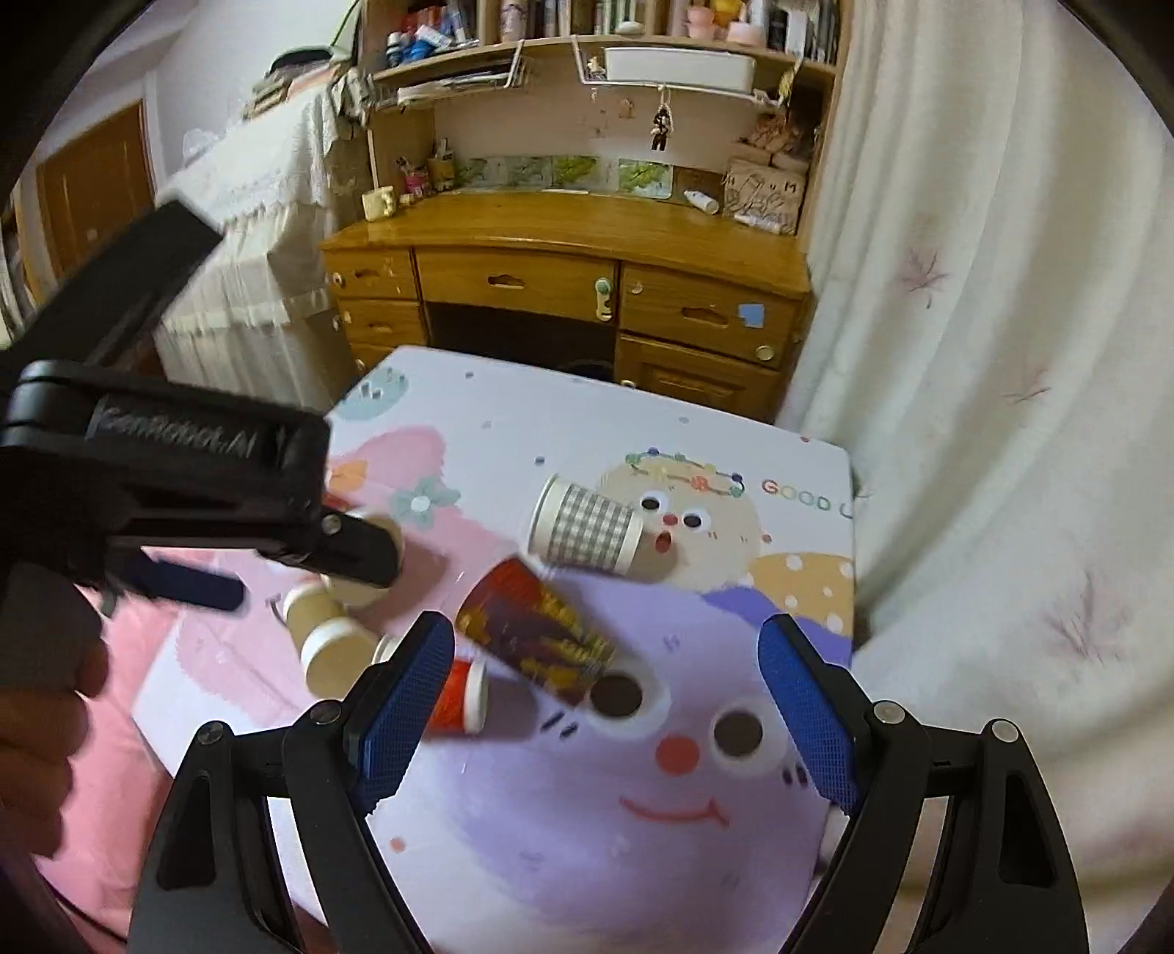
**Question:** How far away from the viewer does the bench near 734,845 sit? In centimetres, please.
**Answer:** 28.7 centimetres.

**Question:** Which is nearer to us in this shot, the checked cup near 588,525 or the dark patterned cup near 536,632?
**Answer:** The dark patterned cup.

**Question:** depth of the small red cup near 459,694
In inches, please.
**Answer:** 12.8 inches.

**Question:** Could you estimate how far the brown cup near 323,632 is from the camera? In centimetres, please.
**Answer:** 31.8 centimetres.

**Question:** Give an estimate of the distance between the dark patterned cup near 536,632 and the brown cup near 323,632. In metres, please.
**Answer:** 0.184 metres.

